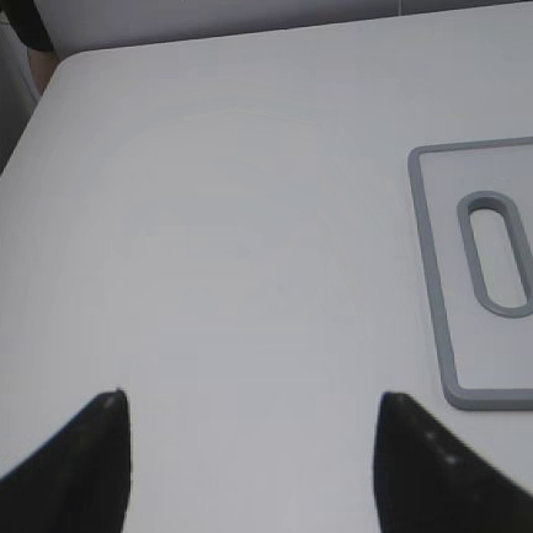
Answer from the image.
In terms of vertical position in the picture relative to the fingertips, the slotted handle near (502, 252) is further up.
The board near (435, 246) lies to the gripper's right.
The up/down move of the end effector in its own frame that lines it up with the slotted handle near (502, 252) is 2in down.
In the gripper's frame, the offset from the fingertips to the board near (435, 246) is 5in to the right, 2in down and 12in forward.
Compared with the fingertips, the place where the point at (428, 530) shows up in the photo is lower.
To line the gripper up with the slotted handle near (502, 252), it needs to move 7in to the right.
